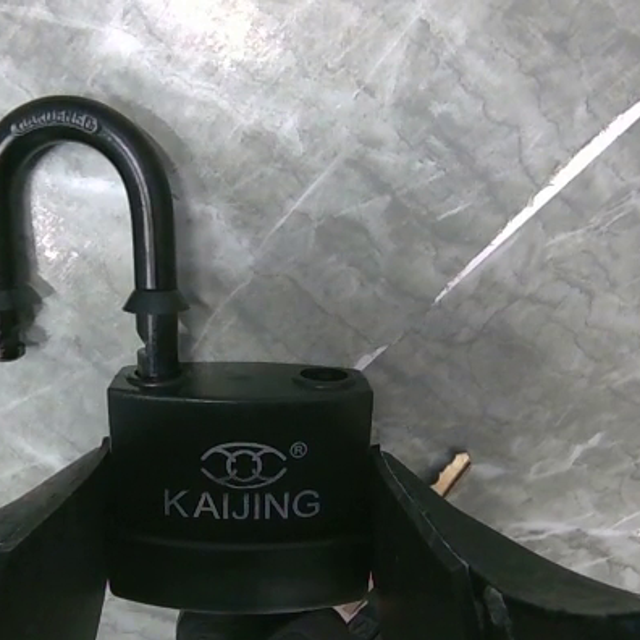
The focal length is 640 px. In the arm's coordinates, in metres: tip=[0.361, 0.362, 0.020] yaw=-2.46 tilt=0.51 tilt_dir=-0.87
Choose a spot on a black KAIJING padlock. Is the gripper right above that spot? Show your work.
Black KAIJING padlock: pixel (238, 459)
Spot straight below the gripper: (239, 463)
Gap right in the picture ≈ 0.001 m
Gap up in the picture ≈ 0.013 m
Picture right, in the arm's axes = (cos(yaw), sin(yaw)) = (cos(-2.46), sin(-2.46)) = (-0.777, -0.630)
Picture up, in the arm's axes = (-sin(yaw), cos(yaw)) = (0.630, -0.777)
Move = gap right × picture right + gap up × picture up = 0.001 × (-0.777, -0.630) + 0.013 × (0.630, -0.777) = (0.007, -0.011) m
Target = tip + move = (0.361, 0.362) + (0.007, -0.011) = (0.368, 0.351) m
Distance to move = √(0.007² + (-0.011)²) = 0.013 m
Lined up (within 0.02 m)? 0.013 < 0.02, so yes
